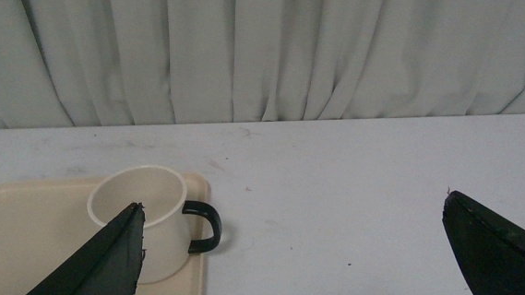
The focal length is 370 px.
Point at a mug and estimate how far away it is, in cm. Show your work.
Position in the image: (154, 186)
Edges: (122, 172), (187, 259)
Size in the image = sqrt((187 - 122)^2 + (259 - 172)^2) = 109 px
Actual size ≈ 11.6 cm
Distance from the camera = focal length * actual size / size in the image = 370 * 11.6 / 109 = 39.4 cm
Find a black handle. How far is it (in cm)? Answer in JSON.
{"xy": [194, 207], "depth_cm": 35.6}
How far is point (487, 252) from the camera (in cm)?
8.2
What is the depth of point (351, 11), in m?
0.523
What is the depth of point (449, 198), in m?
0.095
